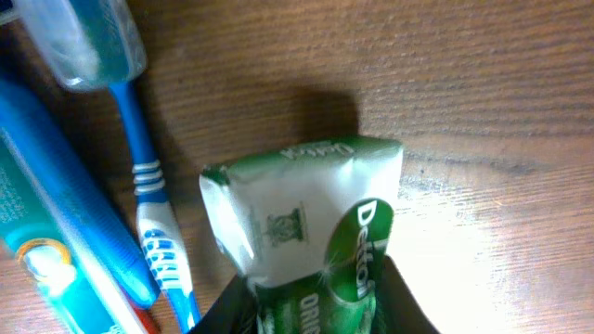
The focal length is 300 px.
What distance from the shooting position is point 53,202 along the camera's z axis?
0.10 metres

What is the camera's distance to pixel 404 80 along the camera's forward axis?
0.10 meters

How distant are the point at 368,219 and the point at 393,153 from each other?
1.7cm

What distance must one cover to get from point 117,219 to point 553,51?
0.516ft

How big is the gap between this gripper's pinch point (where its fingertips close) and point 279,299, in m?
0.03

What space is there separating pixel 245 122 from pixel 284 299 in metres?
0.06

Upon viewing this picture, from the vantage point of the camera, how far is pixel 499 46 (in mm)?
98

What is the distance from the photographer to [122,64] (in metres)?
0.08

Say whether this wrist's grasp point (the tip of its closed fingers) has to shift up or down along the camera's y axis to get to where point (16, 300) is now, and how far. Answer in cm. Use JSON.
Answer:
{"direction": "down", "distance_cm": 2.2}

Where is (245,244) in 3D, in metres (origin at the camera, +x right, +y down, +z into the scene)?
(-0.010, 0.017, 0.065)

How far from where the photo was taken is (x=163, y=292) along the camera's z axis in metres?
0.11

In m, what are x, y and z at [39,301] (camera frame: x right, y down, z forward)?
(-0.108, 0.058, 0.126)

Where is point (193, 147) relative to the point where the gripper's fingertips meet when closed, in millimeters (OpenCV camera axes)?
(-35, -41, 11)

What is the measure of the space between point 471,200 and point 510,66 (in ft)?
0.16

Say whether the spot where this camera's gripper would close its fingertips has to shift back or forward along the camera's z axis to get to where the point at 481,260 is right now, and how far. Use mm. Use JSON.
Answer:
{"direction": "forward", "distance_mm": 27}

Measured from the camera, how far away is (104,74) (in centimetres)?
8.2

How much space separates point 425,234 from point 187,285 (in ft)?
0.30

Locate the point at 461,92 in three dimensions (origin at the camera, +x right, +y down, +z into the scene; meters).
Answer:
(0.057, -0.025, 0.102)

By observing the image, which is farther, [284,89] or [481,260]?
[481,260]

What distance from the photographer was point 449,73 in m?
0.10

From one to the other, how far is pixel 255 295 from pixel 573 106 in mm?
122

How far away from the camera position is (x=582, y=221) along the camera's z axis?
11.8cm

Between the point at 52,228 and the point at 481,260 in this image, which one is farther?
the point at 481,260

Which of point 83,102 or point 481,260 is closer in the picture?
point 83,102

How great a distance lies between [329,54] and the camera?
0.10m
